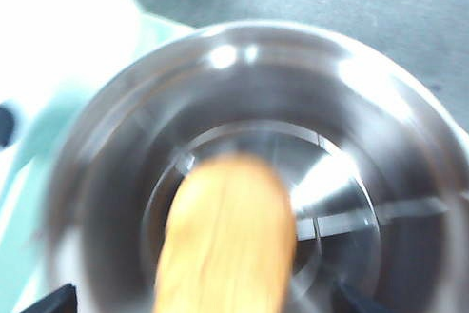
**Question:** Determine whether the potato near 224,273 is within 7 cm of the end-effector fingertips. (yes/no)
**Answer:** yes

